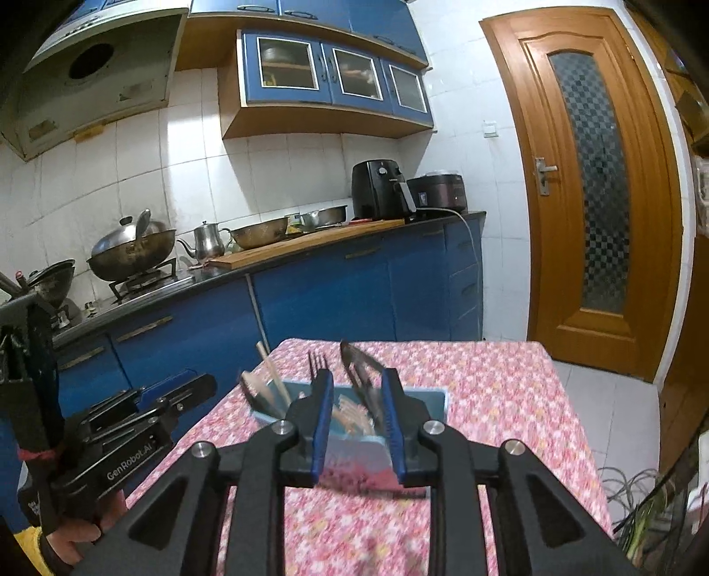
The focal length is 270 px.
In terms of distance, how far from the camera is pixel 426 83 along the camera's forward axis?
1.17 m

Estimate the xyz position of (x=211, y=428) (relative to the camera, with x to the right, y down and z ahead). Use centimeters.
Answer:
(-23.2, 19.2, 36.3)

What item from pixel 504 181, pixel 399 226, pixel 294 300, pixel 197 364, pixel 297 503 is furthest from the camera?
pixel 504 181

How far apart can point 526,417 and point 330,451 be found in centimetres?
25.9

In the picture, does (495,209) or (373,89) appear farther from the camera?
(495,209)

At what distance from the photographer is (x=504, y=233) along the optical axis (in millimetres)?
1252

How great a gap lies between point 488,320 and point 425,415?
1.61 metres

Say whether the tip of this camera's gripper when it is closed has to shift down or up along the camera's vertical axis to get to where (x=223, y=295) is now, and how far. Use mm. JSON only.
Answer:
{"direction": "up", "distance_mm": 67}

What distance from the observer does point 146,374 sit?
1.587ft

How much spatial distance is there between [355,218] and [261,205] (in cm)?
44.8

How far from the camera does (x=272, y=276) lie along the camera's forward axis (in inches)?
26.31

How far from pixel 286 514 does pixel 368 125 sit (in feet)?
4.99

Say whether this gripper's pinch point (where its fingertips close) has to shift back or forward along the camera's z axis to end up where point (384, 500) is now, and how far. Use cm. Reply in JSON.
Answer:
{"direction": "forward", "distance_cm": 10.2}

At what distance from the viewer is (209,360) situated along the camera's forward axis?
58.9 centimetres

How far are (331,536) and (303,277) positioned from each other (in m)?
0.62

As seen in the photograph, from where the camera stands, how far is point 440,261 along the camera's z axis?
1.12 meters

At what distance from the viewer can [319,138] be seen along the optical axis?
1.19 metres

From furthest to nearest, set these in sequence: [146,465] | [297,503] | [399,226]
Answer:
1. [399,226]
2. [297,503]
3. [146,465]

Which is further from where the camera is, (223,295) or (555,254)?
(555,254)

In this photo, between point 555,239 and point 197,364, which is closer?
point 197,364

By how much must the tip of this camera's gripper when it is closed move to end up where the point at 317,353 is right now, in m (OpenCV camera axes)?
(-0.080, 0.058, 0.433)

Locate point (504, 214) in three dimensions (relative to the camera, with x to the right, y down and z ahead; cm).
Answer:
(78.4, -49.6, 121.6)

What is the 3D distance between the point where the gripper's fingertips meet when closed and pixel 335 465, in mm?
154

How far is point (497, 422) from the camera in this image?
296mm

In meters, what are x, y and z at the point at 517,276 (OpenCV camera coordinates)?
(0.879, -0.173, 1.283)

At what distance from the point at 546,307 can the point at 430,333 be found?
0.66 metres

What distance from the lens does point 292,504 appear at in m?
0.24
